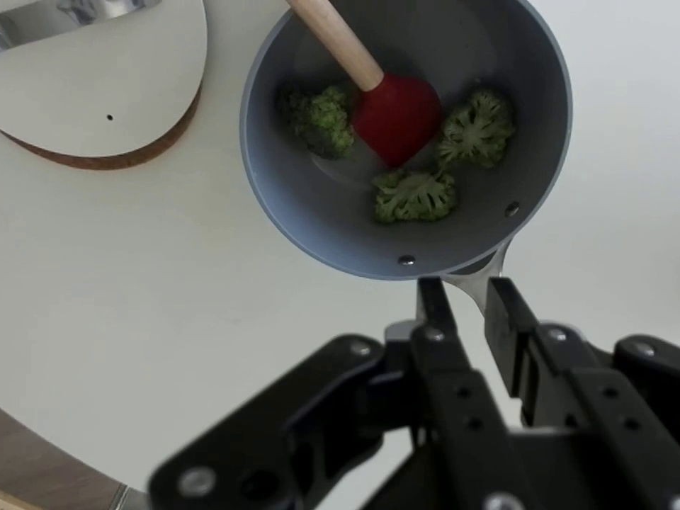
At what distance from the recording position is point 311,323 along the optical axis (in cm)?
54.7

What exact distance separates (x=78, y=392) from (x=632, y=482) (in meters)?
0.635

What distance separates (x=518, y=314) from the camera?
138 mm

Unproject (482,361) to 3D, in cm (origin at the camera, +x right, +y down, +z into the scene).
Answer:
(16.5, 12.3, 59.1)

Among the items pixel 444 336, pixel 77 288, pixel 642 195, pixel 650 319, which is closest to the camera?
pixel 444 336

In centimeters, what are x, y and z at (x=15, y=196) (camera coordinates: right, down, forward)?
(-28.0, -5.1, 46.7)

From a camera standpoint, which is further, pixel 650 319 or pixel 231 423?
pixel 650 319

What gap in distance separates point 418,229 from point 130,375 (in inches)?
14.50

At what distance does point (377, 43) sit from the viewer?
39.1 cm

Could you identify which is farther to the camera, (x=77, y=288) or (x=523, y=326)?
(x=77, y=288)

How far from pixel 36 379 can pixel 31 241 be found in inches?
7.19

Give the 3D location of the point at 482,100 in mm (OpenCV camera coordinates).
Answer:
(109, -118, 390)

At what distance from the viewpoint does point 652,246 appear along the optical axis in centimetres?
50.6

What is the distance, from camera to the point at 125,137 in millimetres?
423

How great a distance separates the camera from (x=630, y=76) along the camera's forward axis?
1.365ft

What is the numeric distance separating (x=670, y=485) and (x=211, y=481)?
0.222ft

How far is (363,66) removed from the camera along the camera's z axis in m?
0.318

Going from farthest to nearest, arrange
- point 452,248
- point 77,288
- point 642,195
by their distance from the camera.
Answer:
1. point 77,288
2. point 642,195
3. point 452,248

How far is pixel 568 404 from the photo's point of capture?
0.326 feet

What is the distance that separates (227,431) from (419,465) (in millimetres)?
34

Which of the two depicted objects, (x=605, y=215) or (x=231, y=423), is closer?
(x=231, y=423)

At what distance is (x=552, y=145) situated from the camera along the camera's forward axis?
0.336 meters

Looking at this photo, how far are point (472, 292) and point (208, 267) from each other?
25.5 centimetres
